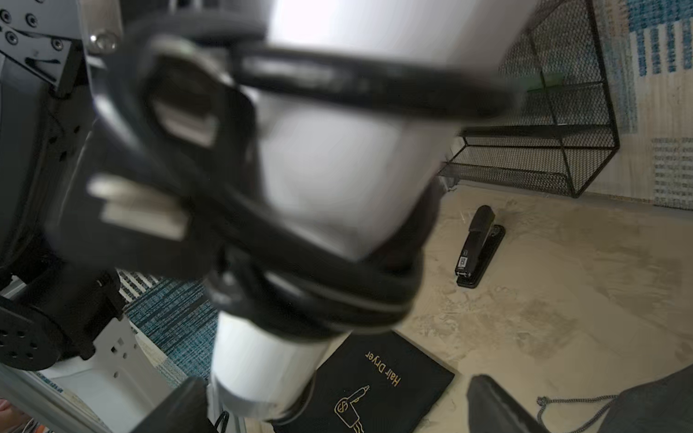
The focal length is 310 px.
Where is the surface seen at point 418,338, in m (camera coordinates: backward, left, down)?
(-0.534, -0.123, 0.196)

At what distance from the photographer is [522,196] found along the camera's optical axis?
693 millimetres

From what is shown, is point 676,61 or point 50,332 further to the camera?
point 676,61

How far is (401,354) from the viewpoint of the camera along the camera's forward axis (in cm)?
51.7

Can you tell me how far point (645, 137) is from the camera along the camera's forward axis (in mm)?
498

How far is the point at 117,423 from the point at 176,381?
451mm

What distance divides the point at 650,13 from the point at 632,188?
0.858 feet

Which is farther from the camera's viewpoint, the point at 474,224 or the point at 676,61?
the point at 474,224

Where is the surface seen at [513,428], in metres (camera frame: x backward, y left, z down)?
(-0.074, -0.039, 0.047)

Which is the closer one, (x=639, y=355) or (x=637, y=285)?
(x=639, y=355)

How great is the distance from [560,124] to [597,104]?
0.076 metres

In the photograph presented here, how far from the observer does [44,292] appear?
0.859 ft

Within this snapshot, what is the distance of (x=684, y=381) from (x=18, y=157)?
55.8 cm

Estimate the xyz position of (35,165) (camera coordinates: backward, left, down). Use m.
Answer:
(-0.200, 0.206, -0.032)

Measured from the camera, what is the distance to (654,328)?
1.256 feet

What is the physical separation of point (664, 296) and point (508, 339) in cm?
19.0

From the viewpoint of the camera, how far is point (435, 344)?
0.511 metres

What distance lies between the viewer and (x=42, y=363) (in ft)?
0.821

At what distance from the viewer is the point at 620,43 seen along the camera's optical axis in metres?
0.459

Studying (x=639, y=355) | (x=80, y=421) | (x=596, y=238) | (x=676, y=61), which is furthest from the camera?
(x=596, y=238)

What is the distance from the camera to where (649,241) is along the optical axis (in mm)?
471

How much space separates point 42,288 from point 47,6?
21.8 cm

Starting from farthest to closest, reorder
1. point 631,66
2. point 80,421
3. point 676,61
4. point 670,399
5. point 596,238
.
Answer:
point 596,238
point 631,66
point 676,61
point 80,421
point 670,399
